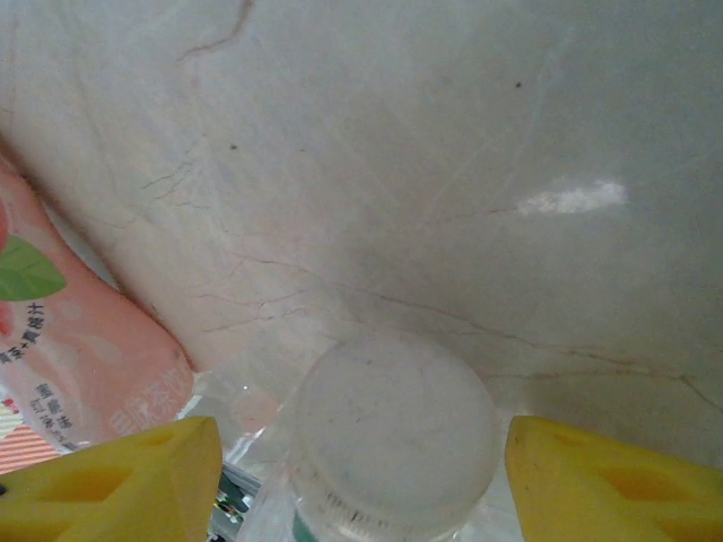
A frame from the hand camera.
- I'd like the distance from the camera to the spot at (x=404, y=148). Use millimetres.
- The spot at (x=404, y=148) sits about 68 millimetres away.
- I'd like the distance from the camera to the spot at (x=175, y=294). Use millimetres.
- The spot at (x=175, y=294) sits about 167 millimetres away.
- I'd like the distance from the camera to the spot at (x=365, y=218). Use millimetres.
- The spot at (x=365, y=218) sits about 82 millimetres away.
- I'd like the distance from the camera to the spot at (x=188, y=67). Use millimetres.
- The spot at (x=188, y=67) sits about 83 millimetres away.
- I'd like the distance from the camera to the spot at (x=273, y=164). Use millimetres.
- The spot at (x=273, y=164) sits about 87 millimetres away.
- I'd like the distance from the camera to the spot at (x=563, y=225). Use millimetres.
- The spot at (x=563, y=225) sits about 61 millimetres away.
